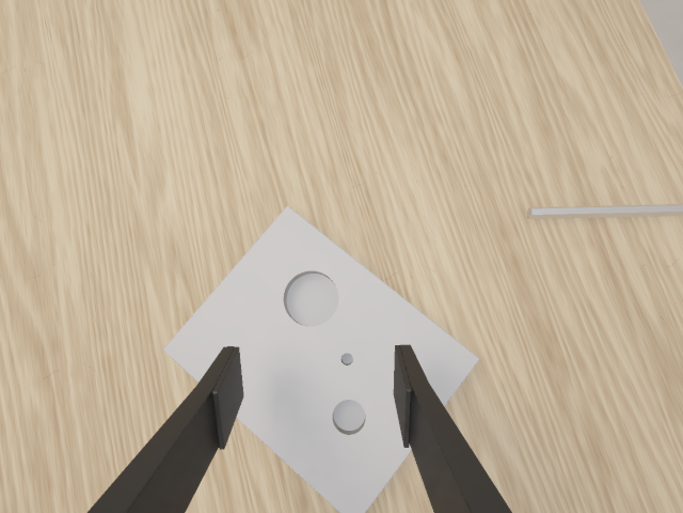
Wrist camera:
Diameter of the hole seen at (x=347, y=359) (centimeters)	0.5
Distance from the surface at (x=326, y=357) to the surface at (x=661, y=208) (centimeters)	18.2
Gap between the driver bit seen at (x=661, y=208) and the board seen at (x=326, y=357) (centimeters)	7.4
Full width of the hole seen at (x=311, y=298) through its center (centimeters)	2.6
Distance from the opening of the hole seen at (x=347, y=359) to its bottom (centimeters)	0.8
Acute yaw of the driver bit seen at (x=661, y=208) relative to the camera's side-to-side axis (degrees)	1
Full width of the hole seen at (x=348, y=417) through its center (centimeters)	1.5
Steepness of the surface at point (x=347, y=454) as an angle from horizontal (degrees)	0
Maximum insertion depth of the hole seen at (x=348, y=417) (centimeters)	0.8
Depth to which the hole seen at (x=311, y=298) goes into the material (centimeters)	0.9
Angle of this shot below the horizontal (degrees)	79
